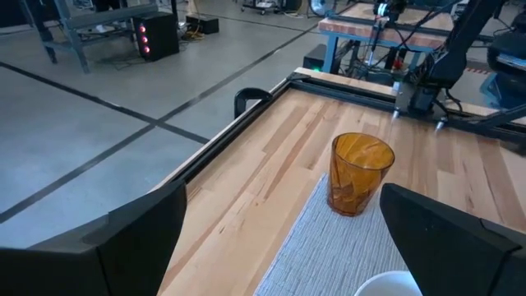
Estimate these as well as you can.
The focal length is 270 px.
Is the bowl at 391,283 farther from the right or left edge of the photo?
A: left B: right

A: left

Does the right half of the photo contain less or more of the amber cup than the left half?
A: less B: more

B: more

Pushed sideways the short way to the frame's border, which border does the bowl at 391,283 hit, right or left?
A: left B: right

B: right

